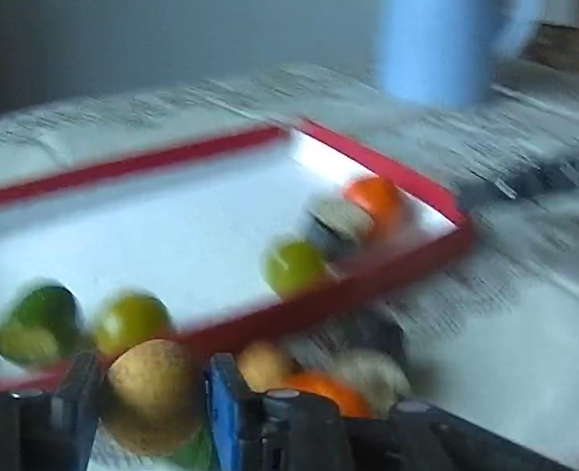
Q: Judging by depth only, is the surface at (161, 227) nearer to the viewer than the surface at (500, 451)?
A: no
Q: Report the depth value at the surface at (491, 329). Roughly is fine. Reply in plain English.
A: 31 cm or so.
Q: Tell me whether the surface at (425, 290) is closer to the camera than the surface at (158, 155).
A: yes
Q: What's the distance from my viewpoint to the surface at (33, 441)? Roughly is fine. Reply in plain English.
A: Approximately 9 cm.
